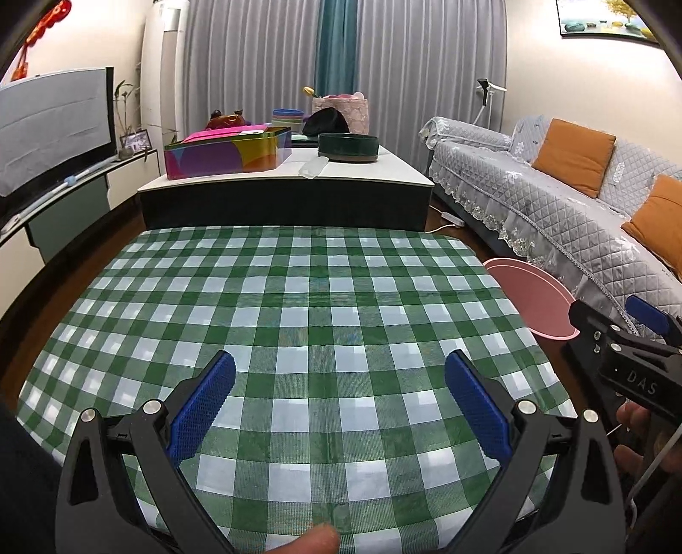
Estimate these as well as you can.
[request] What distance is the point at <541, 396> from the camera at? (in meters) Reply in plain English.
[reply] From the viewpoint of this photo, the point at <541, 396> is 0.200 meters away.
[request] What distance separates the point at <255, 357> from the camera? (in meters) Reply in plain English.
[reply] The point at <255, 357> lies at roughly 0.244 meters from the camera.
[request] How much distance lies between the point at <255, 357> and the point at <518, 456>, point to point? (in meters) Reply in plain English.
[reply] From the point at <255, 357> to the point at <518, 456> it is 0.241 meters.
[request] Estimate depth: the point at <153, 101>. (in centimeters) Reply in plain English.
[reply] Measured from the camera, the point at <153, 101> is 123.9 centimeters away.
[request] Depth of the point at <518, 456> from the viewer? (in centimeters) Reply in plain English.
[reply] Relative to the camera, the point at <518, 456> sits at a depth of 4.4 centimeters.
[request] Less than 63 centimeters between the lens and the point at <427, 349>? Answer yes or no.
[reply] Yes.
